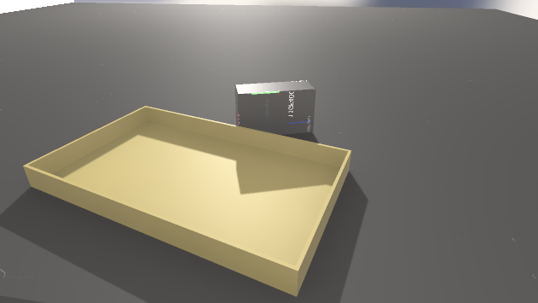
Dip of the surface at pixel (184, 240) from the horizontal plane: 90°
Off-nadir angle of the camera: 59°
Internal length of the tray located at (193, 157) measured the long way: 18 cm
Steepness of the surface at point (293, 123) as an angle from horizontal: 90°
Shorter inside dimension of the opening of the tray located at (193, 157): 10 cm
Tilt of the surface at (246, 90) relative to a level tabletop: 1°
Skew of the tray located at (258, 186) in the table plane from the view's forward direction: 66°
